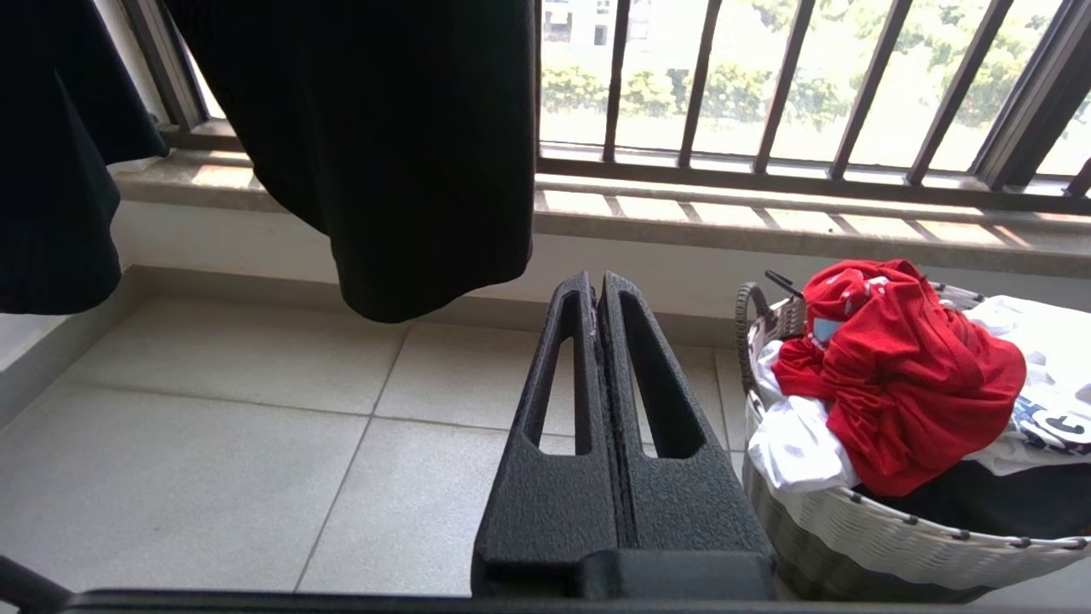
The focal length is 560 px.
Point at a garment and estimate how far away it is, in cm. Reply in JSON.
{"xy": [914, 378], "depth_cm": 48.0}
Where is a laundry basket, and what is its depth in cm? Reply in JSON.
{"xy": [862, 553], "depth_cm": 50.2}
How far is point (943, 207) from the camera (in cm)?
90.0
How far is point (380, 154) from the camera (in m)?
0.32
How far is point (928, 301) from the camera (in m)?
0.51
